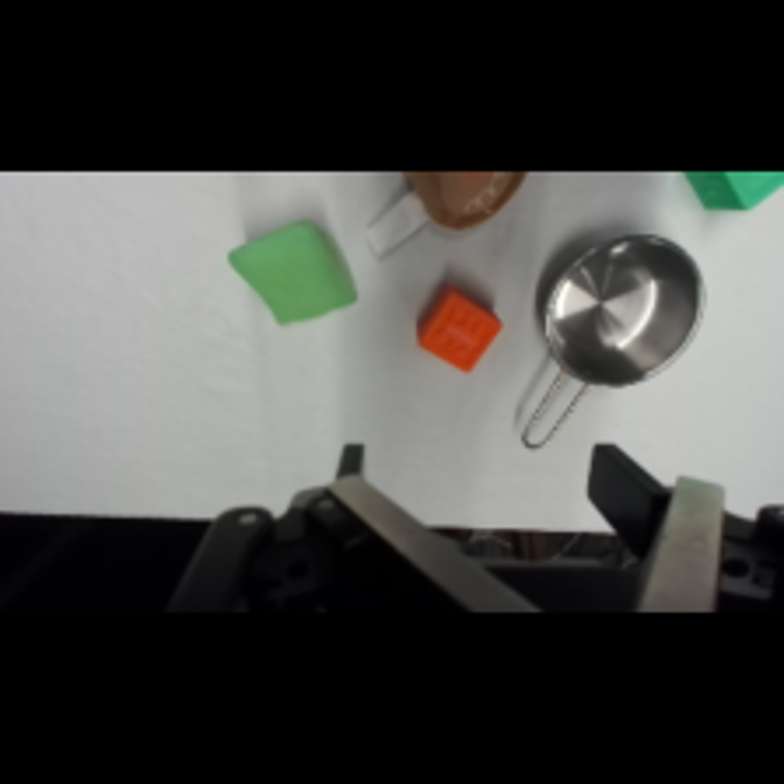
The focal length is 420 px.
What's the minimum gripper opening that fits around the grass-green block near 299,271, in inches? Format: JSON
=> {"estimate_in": 3.2}
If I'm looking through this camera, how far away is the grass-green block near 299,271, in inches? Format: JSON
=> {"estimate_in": 14.6}
